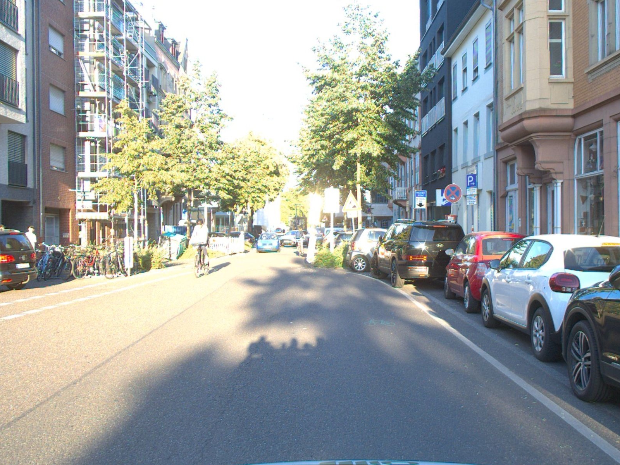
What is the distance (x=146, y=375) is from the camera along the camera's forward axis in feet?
22.3

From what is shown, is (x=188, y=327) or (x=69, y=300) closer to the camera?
(x=188, y=327)

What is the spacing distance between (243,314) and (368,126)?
56.7ft

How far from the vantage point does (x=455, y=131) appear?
106ft

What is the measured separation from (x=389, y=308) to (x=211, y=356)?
17.5ft

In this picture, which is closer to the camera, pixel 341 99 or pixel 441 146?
pixel 341 99

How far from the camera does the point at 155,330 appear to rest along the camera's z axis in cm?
970

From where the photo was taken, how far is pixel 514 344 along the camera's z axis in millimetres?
8645

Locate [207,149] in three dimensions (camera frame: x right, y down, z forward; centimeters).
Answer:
(-569, -441, 3527)

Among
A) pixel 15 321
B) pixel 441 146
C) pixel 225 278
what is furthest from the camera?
pixel 441 146

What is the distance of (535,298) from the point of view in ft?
25.2

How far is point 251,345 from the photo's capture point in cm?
843

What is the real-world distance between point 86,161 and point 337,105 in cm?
1559

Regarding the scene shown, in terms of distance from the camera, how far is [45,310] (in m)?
13.1

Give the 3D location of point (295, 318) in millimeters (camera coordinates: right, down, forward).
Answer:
(-261, 1442, 11060)

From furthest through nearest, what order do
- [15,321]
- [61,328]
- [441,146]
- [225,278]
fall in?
[441,146] → [225,278] → [15,321] → [61,328]

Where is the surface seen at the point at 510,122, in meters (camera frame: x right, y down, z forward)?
(5.96, -3.13, 18.37)

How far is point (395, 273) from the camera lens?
54.6 feet

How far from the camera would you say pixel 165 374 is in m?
6.78

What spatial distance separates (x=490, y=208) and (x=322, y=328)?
17.9 meters

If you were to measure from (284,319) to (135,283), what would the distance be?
10.0 meters

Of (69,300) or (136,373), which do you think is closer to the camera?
(136,373)

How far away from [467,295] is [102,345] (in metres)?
6.75
